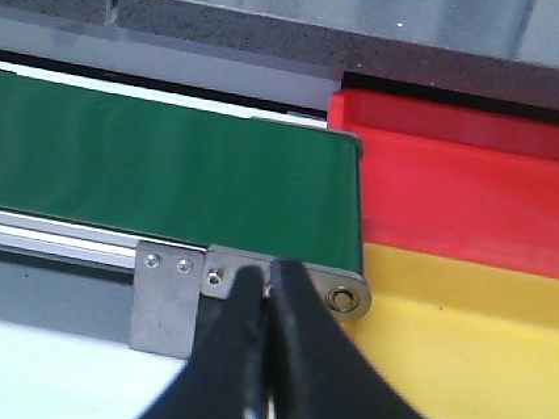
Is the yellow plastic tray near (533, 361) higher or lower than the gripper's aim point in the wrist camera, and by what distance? 17.7cm down
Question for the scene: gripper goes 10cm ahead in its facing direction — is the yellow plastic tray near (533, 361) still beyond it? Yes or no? yes
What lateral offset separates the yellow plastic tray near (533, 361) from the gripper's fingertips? 14.7cm right
